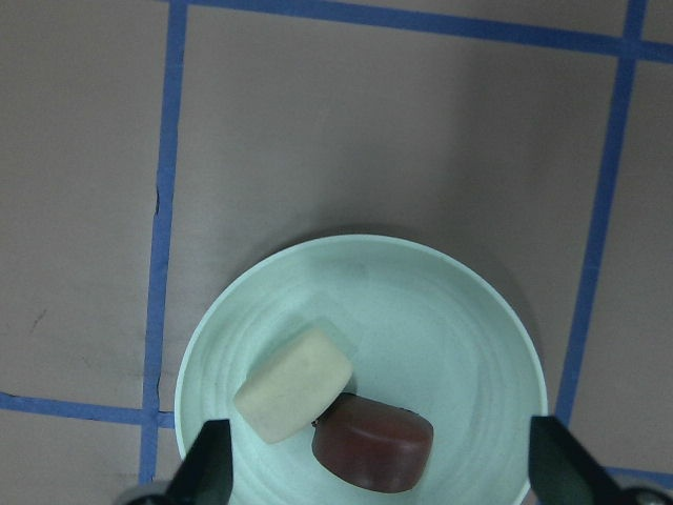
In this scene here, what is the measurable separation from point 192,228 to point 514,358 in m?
0.191

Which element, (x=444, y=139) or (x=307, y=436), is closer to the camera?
(x=444, y=139)

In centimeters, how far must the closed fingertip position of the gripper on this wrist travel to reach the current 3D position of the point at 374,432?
8.9

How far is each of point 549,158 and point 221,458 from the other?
0.225 metres

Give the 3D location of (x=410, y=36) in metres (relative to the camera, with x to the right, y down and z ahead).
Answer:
(0.037, -0.114, 0.258)

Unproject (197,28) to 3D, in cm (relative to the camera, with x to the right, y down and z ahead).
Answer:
(-7.7, -11.9, 26.0)

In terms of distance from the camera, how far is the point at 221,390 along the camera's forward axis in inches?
10.99

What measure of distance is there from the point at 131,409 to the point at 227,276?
10.1 centimetres

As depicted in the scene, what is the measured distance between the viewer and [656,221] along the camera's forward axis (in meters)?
0.269

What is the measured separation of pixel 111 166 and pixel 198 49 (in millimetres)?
80

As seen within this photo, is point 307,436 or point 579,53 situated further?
point 307,436

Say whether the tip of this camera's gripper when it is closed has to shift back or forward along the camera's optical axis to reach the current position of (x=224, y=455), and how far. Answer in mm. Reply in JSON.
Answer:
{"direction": "back", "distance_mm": 23}

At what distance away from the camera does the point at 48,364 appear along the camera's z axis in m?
0.287

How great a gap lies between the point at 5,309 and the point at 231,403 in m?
0.143

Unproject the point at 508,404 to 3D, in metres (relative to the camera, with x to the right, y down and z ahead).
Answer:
(0.094, 0.086, 0.273)

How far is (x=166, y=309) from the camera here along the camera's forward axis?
0.281 m

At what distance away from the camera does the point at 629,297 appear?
0.275m

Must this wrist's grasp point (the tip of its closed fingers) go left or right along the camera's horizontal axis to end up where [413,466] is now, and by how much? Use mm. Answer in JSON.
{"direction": "right", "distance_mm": 24}

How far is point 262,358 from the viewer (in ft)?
0.919

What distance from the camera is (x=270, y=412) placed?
242 millimetres

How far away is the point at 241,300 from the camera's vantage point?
26.2cm

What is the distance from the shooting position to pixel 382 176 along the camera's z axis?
0.268m

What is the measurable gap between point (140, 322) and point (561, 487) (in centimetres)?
23.5

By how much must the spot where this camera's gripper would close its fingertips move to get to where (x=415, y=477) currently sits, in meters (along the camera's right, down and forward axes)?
(0.026, 0.056, 0.086)
